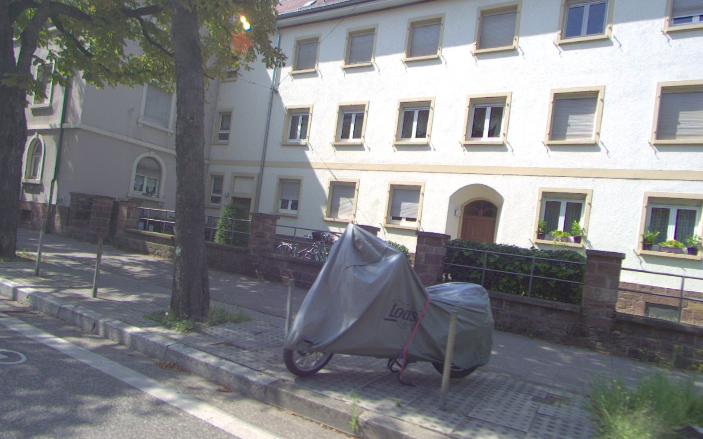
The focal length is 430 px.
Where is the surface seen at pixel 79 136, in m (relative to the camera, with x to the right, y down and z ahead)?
(-10.12, -2.95, 16.30)

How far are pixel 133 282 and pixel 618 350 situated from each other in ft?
28.8

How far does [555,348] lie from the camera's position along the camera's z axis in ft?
21.9

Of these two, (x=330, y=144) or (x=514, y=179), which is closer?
(x=514, y=179)

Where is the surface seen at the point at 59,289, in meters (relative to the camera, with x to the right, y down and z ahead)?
(-4.75, 1.10, 7.00)

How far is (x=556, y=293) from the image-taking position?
788 cm

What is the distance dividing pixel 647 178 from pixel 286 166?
13031 millimetres

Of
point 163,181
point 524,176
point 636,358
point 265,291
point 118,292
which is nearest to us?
point 636,358

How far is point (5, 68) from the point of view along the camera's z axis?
29.8 ft

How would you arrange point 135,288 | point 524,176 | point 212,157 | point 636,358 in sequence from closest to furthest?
1. point 636,358
2. point 135,288
3. point 524,176
4. point 212,157

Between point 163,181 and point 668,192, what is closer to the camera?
point 668,192

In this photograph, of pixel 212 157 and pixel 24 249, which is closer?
pixel 24 249

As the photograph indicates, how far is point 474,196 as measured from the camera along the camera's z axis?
48.6ft

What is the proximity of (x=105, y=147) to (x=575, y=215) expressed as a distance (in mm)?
17187

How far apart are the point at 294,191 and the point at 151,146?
6.38 metres

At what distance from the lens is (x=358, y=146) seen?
1691 centimetres

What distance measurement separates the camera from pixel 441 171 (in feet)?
49.2

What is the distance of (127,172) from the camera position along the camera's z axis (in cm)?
1790

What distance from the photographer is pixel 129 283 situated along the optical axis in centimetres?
830

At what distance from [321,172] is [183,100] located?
11.7 m

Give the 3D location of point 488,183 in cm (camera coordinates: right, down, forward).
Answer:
(449, -112, 1411)

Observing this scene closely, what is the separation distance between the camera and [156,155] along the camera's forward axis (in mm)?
18873

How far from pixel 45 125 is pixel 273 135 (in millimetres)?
8982
